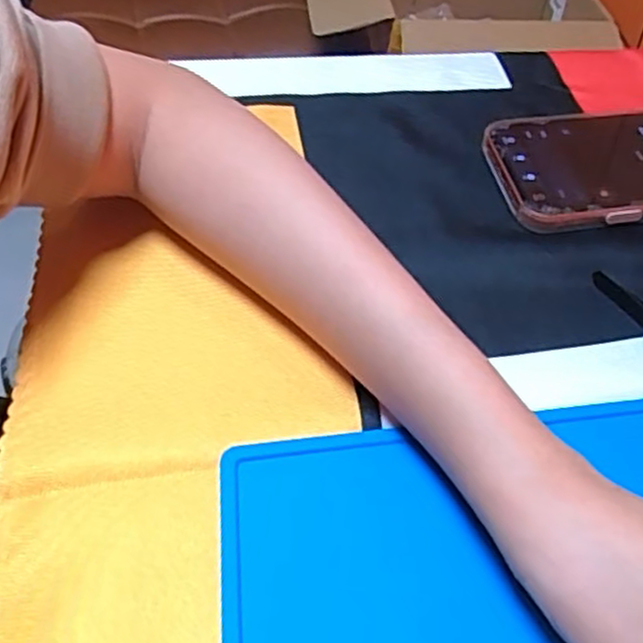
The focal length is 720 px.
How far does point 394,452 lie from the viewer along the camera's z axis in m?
0.270

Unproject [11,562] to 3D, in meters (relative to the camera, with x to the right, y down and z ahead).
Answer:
(-0.098, 0.076, 0.257)

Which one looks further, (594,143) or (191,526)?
(594,143)

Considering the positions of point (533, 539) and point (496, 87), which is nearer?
point (533, 539)

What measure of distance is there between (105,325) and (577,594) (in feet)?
0.686

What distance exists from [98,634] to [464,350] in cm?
14.1

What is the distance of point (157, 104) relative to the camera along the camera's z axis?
0.314 meters

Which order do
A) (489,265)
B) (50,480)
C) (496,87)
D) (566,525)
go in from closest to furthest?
(566,525)
(50,480)
(489,265)
(496,87)

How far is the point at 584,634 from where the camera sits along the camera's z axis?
0.199m

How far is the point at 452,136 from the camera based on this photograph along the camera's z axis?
1.304 ft

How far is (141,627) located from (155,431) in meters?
0.068

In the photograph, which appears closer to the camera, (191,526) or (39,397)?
(191,526)

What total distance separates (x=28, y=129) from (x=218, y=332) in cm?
10.5

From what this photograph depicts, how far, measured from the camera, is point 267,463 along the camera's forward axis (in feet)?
0.885

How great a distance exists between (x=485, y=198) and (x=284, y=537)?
19.8 centimetres

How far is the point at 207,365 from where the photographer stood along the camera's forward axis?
0.988ft

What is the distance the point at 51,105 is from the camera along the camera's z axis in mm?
277

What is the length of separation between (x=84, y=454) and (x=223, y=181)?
11.3 centimetres

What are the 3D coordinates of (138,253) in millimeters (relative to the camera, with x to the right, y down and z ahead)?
(-81, -32, 339)

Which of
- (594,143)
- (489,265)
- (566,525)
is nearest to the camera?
(566,525)

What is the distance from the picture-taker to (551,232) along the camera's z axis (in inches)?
13.70

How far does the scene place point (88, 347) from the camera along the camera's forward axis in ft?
1.006

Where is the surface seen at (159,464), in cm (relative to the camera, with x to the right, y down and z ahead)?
(-5.6, 5.0, 27.3)
